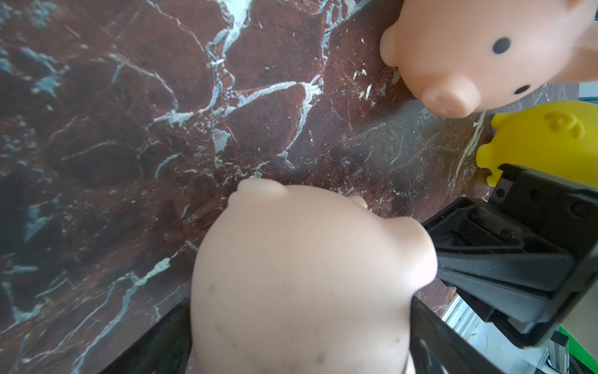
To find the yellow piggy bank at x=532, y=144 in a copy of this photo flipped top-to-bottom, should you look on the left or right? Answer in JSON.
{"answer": "right"}
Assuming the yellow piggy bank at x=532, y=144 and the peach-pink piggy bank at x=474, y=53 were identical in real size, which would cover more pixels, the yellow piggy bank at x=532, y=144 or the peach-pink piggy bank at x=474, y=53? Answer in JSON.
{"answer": "the peach-pink piggy bank"}
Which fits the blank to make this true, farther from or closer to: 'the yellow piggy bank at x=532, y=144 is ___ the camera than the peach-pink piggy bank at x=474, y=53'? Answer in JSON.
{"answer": "farther from"}
